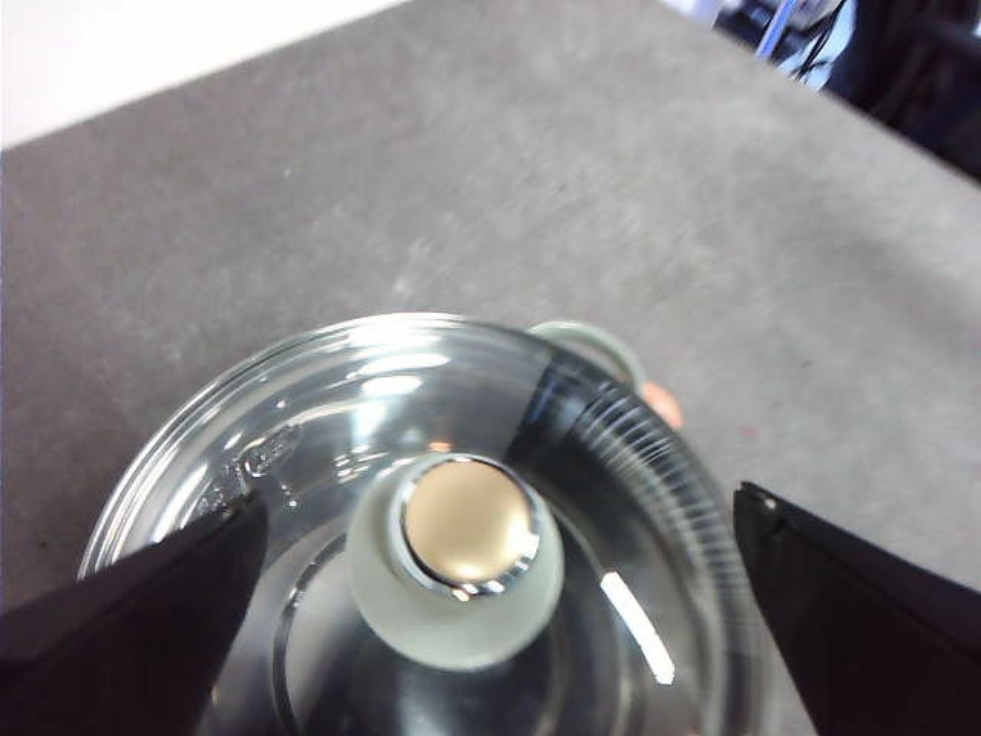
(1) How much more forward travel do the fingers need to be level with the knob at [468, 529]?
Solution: Counting only the direction the gripper points, the knob at [468, 529] is ahead of the jaw tips by 0.064 m.
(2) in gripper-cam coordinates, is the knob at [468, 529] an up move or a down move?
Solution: Judging by the wrist camera, the tool tip reaches alignment with the knob at [468, 529] by moving down.
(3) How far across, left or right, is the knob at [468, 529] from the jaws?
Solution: I need to move sideways to line up with the knob at [468, 529], and the move is 0.010 m to the left.
